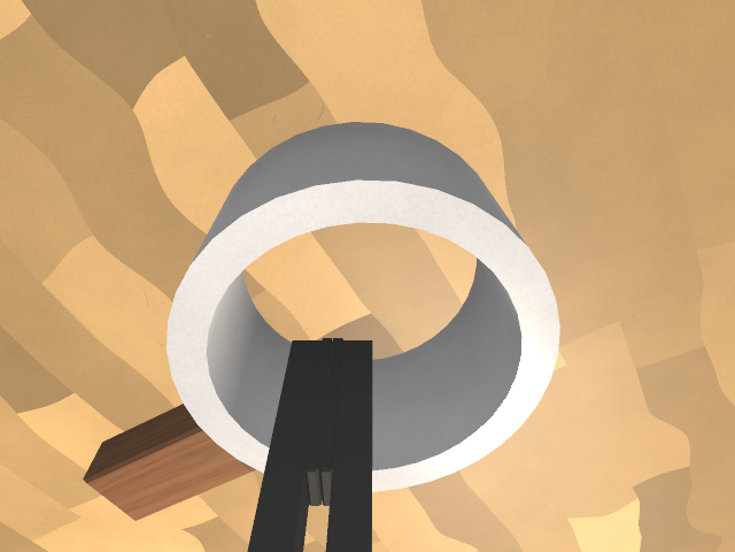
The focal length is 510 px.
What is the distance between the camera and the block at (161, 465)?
approx. 17.9 cm
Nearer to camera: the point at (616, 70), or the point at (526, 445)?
the point at (616, 70)
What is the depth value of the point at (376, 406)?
approx. 16.4 cm
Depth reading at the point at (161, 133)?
approx. 14.1 cm
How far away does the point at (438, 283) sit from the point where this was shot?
approx. 16.9 cm
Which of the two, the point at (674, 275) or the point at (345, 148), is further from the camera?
the point at (674, 275)
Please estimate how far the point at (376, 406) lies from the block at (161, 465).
approx. 8.0 cm
